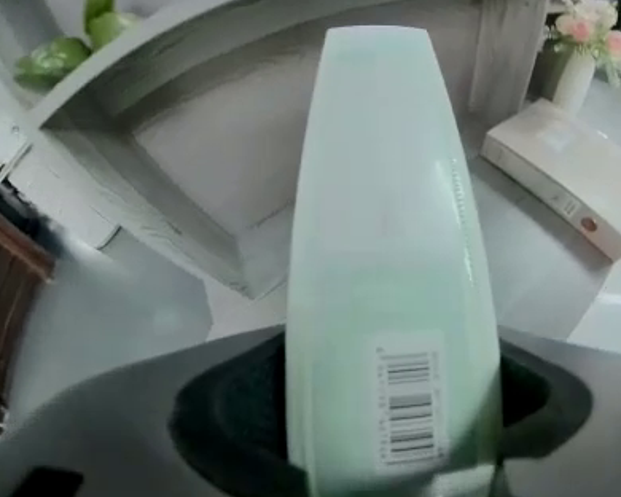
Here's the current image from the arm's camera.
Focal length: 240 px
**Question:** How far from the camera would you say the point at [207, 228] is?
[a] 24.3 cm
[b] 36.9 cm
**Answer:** b

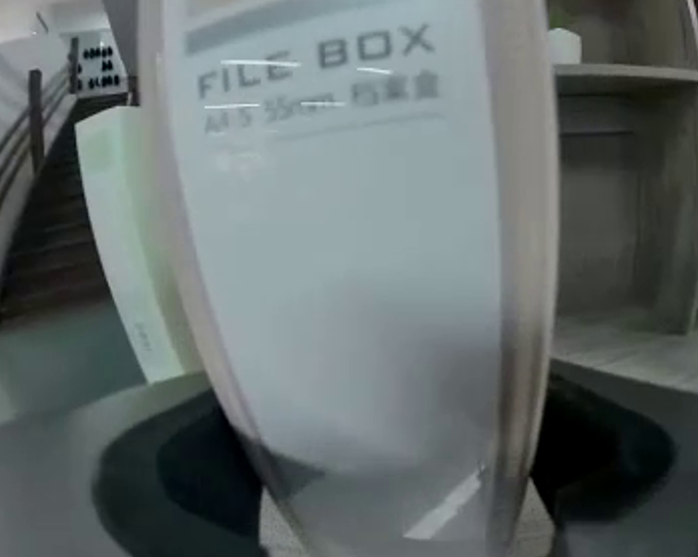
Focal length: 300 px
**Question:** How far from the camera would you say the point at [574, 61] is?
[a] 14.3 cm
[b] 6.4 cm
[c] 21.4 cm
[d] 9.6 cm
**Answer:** c

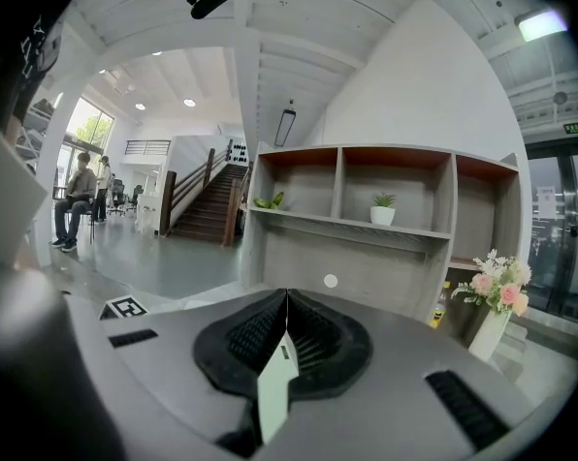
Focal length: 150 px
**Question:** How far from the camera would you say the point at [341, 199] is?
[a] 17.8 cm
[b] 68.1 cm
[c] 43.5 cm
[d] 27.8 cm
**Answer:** c

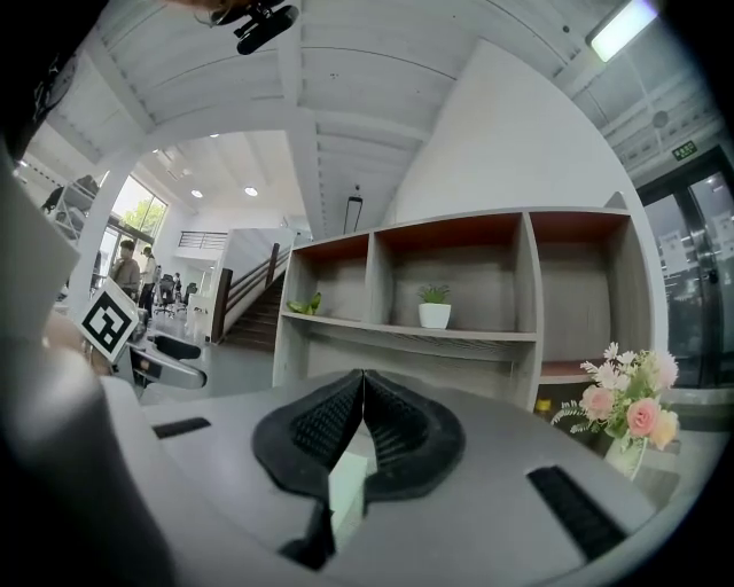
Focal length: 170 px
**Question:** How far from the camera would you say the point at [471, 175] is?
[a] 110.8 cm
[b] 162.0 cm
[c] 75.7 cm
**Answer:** c

